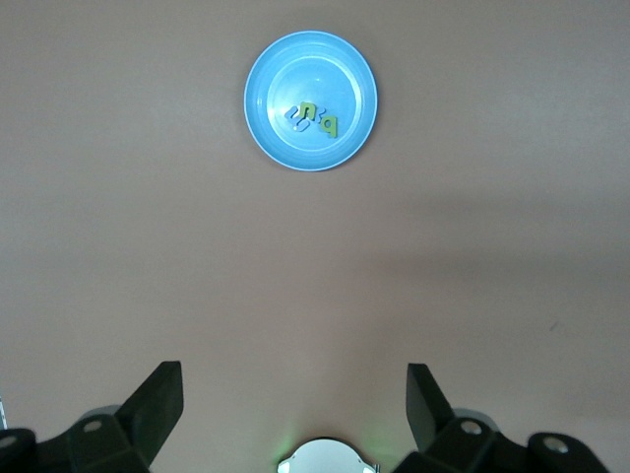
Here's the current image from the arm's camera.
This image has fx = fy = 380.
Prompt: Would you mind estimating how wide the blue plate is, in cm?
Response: 19.7

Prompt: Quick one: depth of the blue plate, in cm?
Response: 58.1

